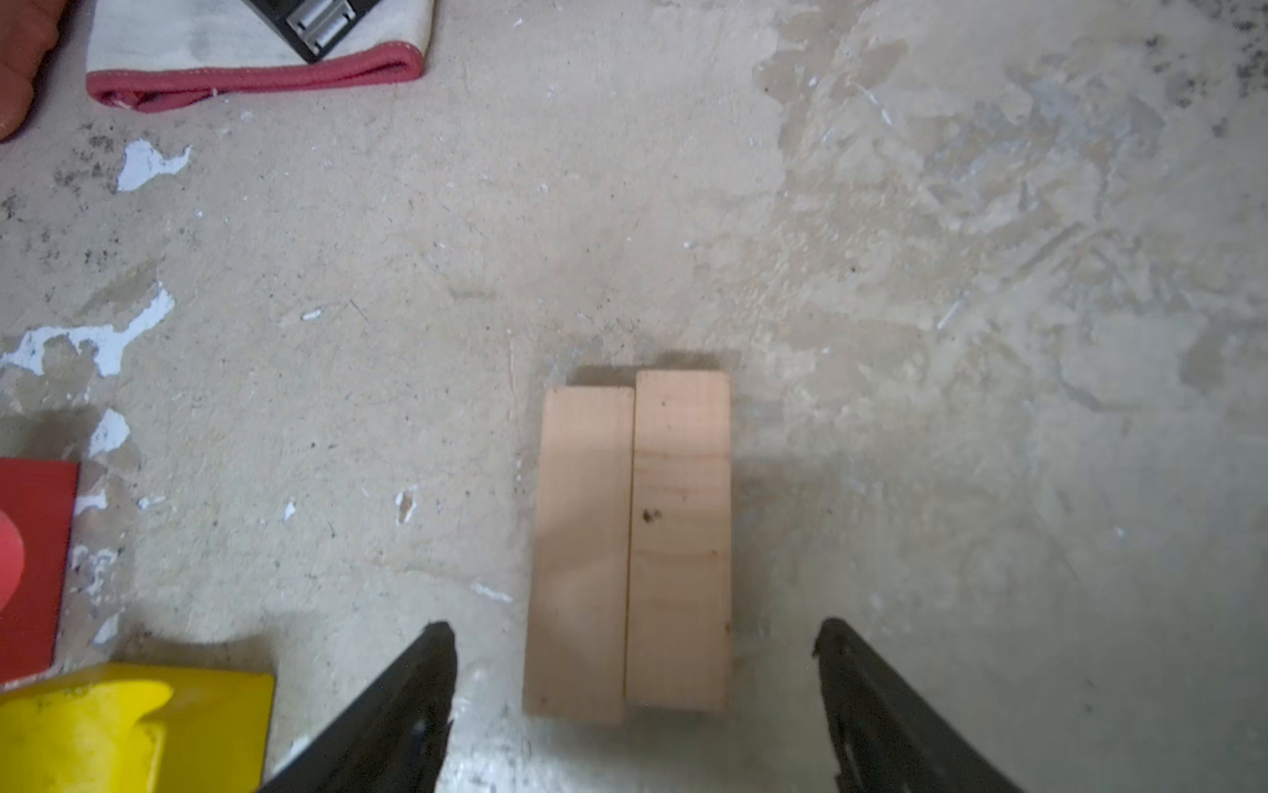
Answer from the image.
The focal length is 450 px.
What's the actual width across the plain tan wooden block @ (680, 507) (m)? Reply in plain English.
The real width of the plain tan wooden block @ (680, 507) is roughly 0.024 m.
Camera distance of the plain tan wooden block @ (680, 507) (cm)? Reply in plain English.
The range from the camera to the plain tan wooden block @ (680, 507) is 11.1 cm.
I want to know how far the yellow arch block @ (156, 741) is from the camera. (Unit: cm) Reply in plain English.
Measured from the camera, the yellow arch block @ (156, 741) is 10.5 cm away.
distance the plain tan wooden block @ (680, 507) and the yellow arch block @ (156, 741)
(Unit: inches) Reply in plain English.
The direct distance between the plain tan wooden block @ (680, 507) and the yellow arch block @ (156, 741) works out to 5.3 in.
